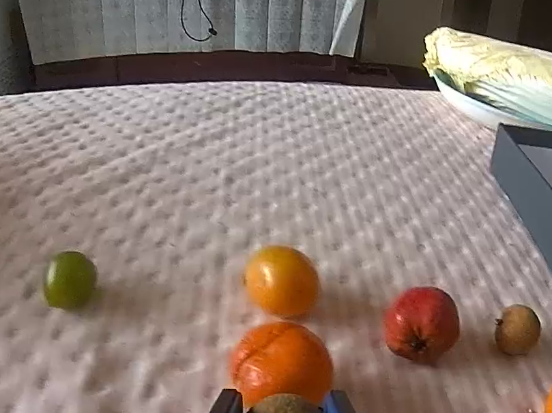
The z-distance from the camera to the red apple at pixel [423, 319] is 212 mm.
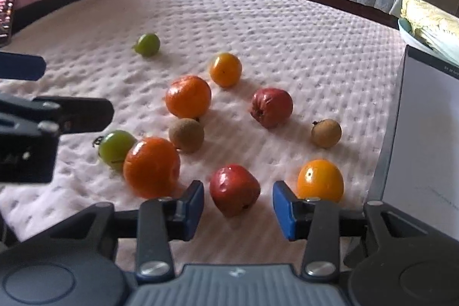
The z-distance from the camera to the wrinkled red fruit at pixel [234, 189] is 138 mm.
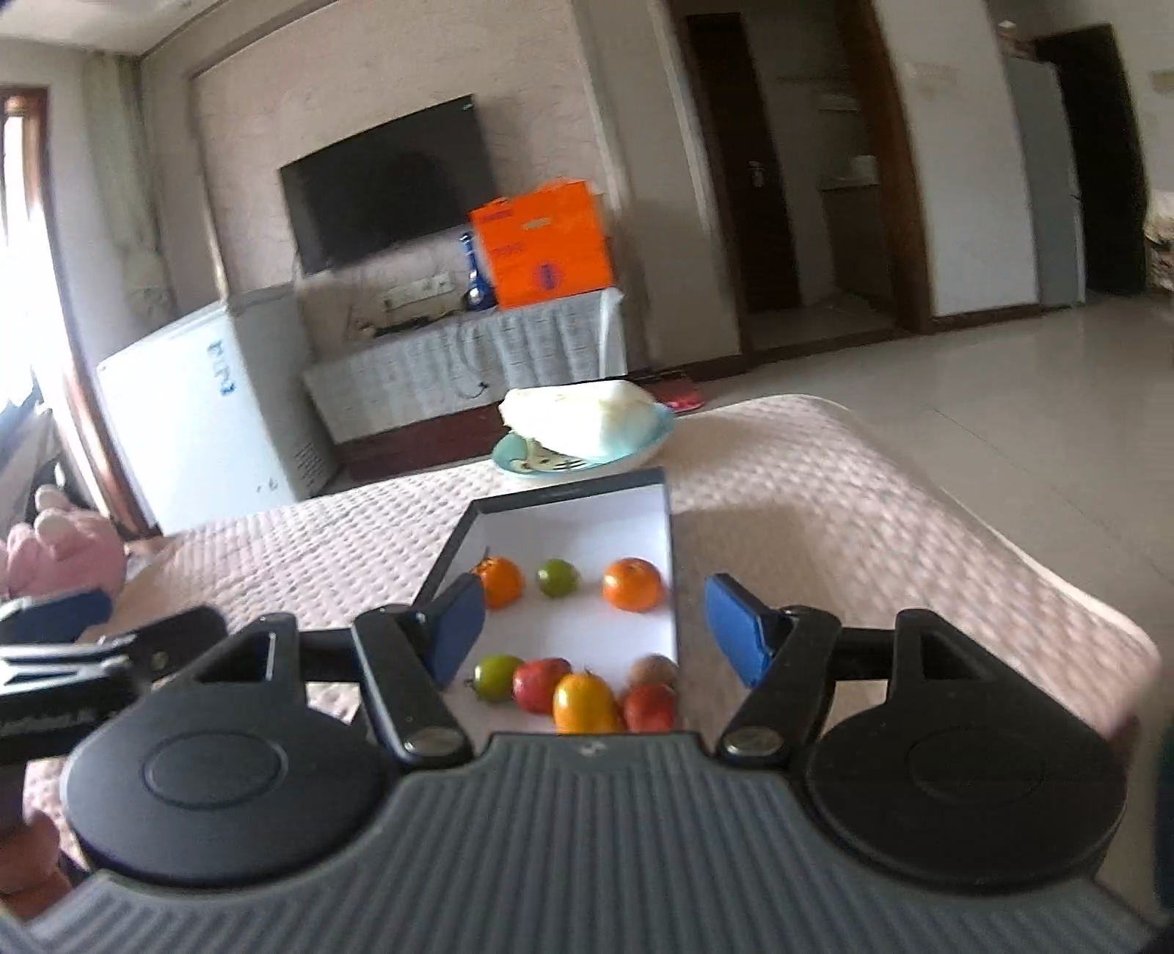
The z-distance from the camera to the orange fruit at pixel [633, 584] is 345 mm.
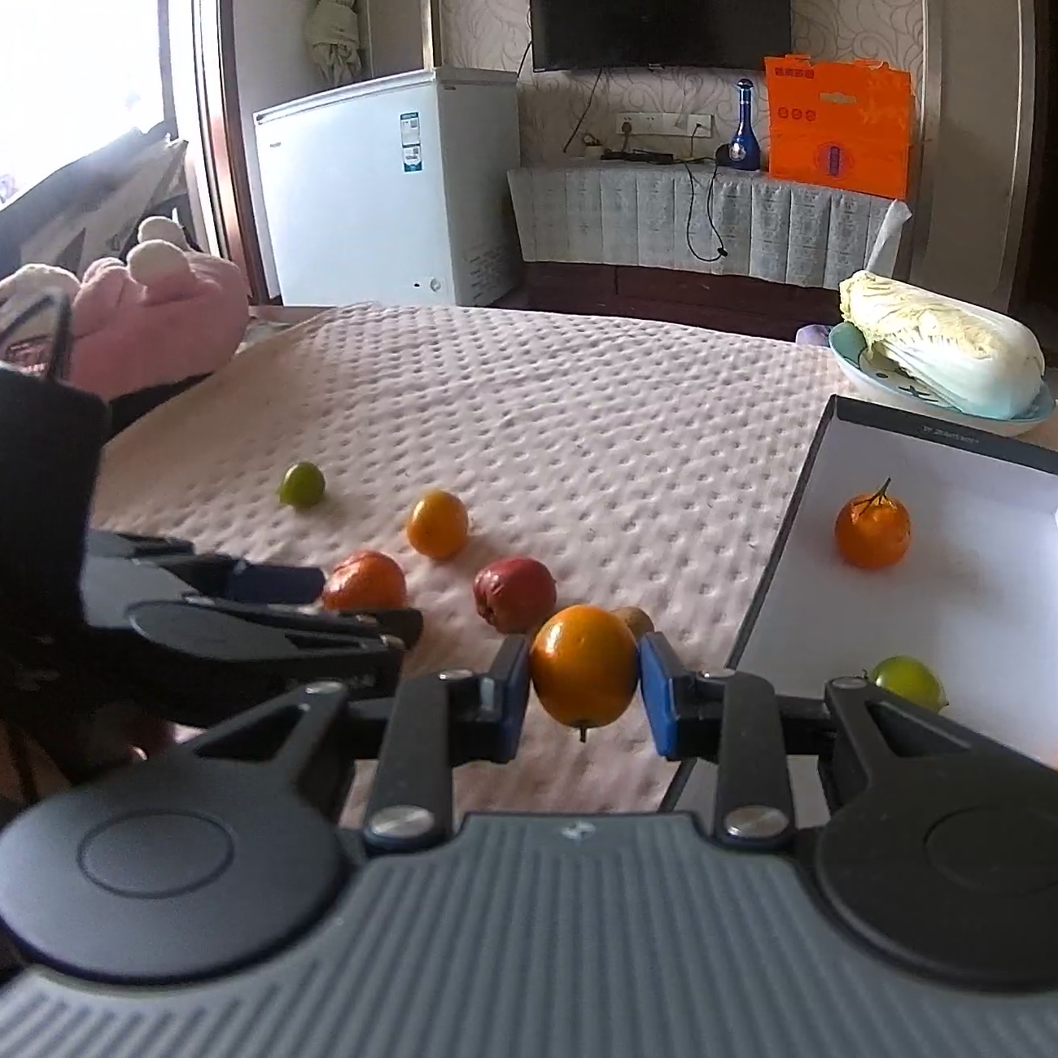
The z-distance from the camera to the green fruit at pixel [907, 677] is 195 mm.
